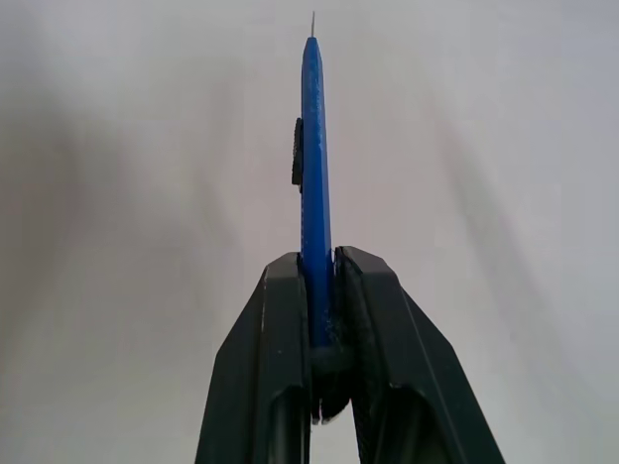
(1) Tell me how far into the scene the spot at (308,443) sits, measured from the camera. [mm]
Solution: around 64 millimeters
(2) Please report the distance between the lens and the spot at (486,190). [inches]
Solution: around 8.2 inches
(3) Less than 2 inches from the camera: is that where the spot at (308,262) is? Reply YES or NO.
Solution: NO
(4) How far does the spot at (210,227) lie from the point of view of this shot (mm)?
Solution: around 173 millimeters
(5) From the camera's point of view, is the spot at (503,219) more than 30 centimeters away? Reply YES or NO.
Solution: NO
